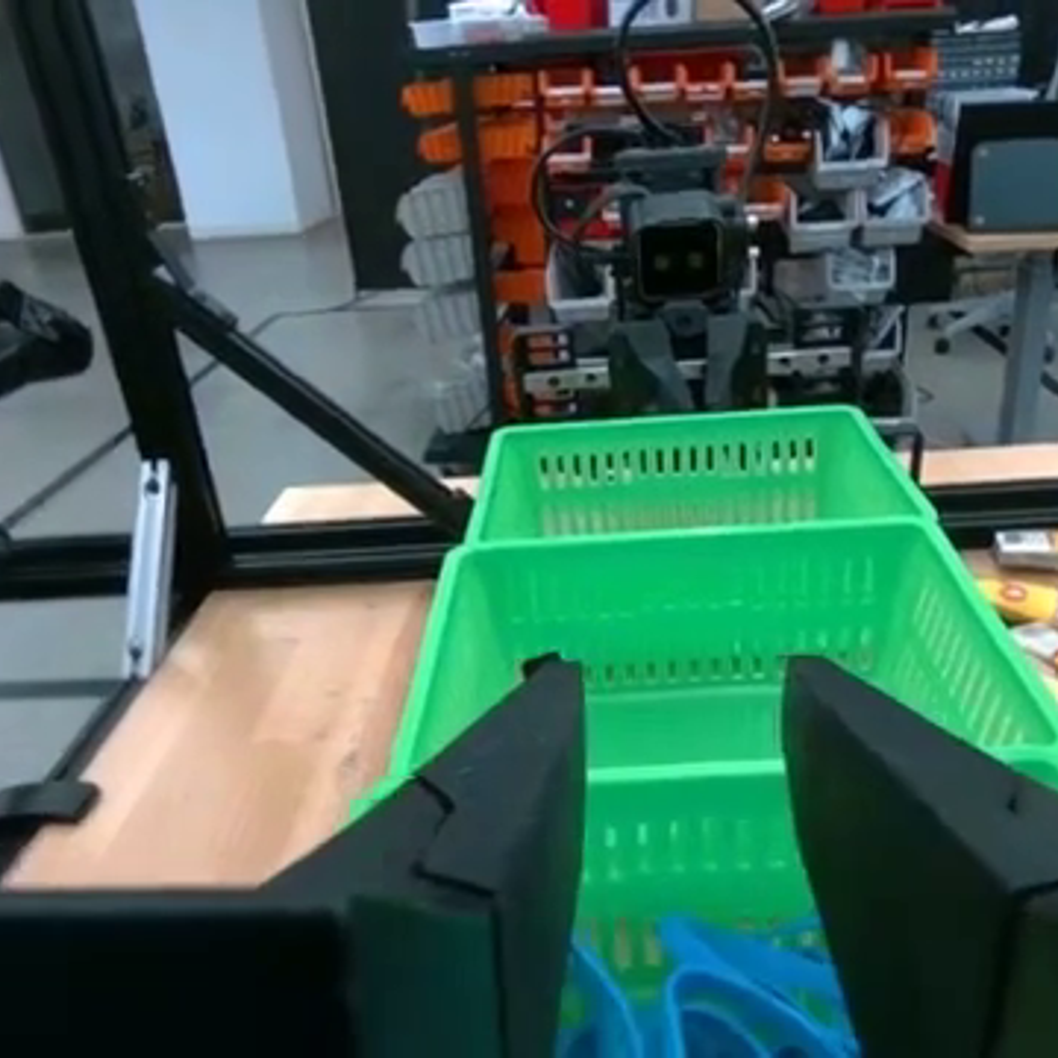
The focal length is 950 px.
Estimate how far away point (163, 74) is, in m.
4.71
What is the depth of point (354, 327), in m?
3.95
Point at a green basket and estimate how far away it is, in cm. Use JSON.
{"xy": [745, 468], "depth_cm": 39.8}
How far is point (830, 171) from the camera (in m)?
1.96
